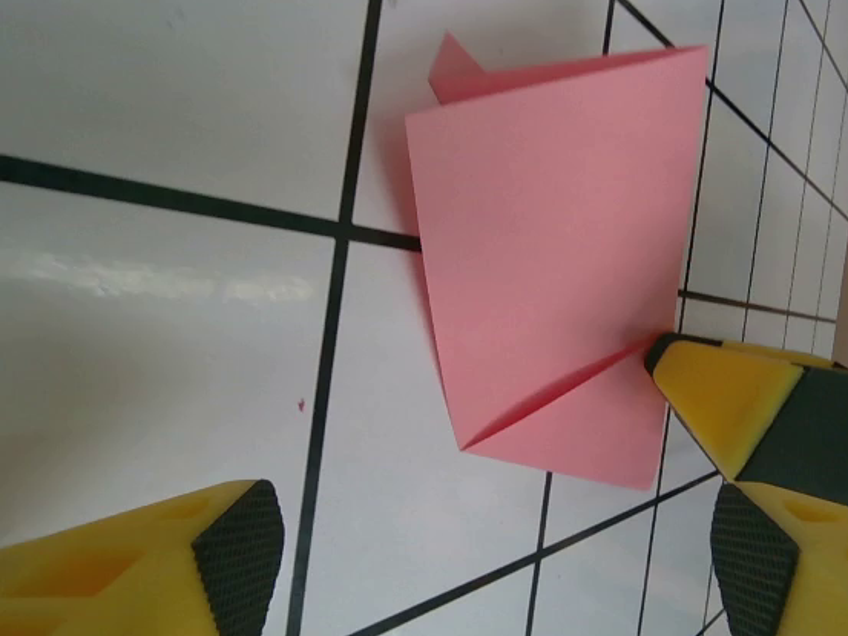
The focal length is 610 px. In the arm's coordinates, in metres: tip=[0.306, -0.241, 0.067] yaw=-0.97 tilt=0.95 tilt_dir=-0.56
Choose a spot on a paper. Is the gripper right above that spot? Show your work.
Paper: at (554, 170)
Going straight down, the gripper lands at: (284, 426)
Error right in the picture ≈ 0.068 m
Error up in the picture ≈ 0.057 m
Picture right, in the arm's axes = (cos(yaw), sin(yaw)) = (cos(-0.97), sin(-0.97)) = (0.565, -0.825)
Picture up, in the arm's axes = (-sin(yaw), cos(yaw)) = (0.825, 0.565)
Move = error right * picture right + error up * picture up = 0.068 * (0.565, -0.825) + 0.057 * (0.825, 0.565) = (0.085, -0.024) m
New position = tip + move = (0.306, -0.241) + (0.085, -0.024) = (0.391, -0.265) m
Distance to move = sqrt(0.085^2 + (-0.024)^2) = 0.088 m
Lined up (within 0.02 m)? 0.088 >= 0.02, so no
